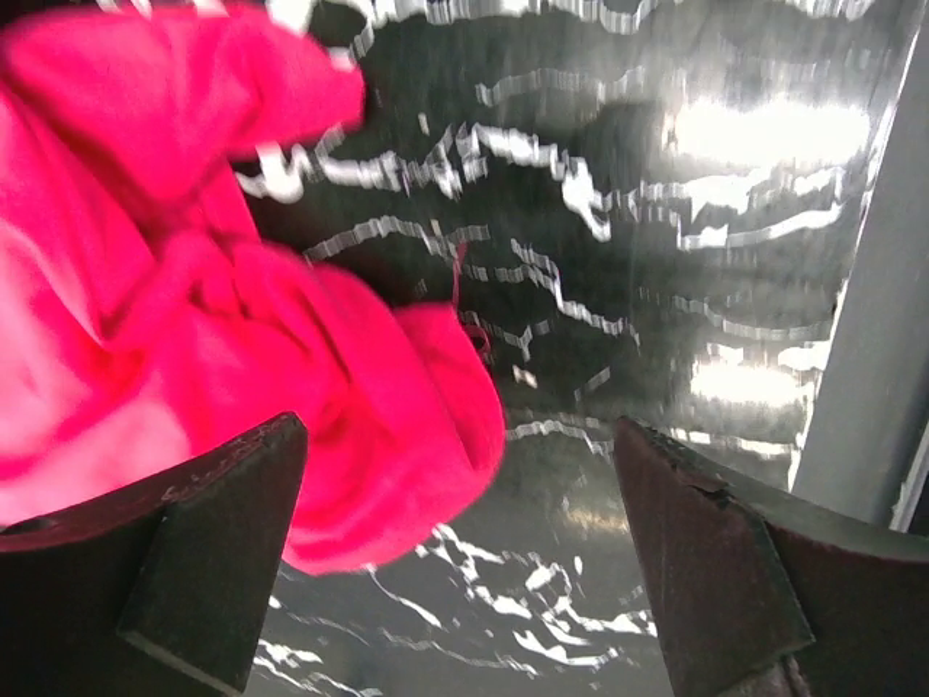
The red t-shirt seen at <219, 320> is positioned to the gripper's left.
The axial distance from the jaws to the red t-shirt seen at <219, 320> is 41 millimeters.
